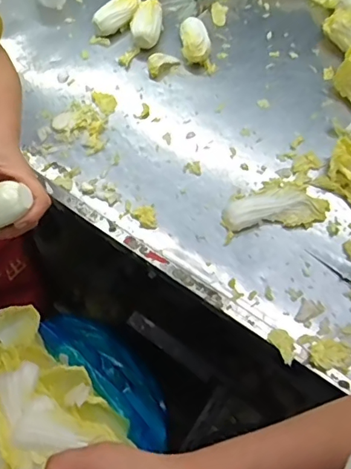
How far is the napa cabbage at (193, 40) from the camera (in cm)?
91.4
